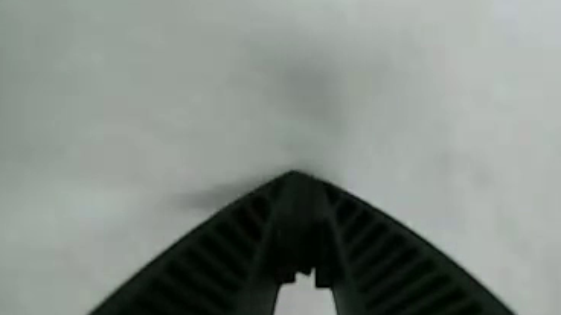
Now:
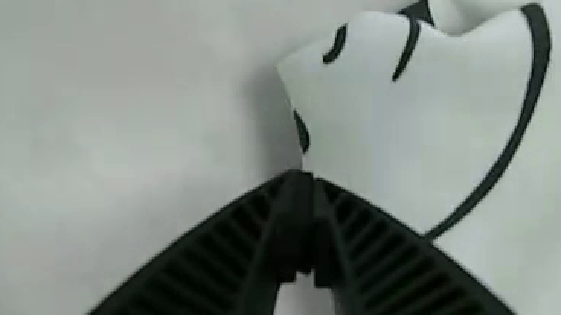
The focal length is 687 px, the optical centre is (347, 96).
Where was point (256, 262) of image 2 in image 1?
on the gripper
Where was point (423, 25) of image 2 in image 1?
out of view
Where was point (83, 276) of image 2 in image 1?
out of view
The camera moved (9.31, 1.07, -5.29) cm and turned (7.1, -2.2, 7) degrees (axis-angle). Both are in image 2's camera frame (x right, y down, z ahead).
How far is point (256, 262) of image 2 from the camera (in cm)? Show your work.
Same point in image 1: it moves with the camera, so can't triangulate
Estimated depth ~ 10.5 cm
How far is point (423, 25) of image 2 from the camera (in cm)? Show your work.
Same point in image 1: out of view, so can't triangulate
Estimated depth ~ 14.3 cm
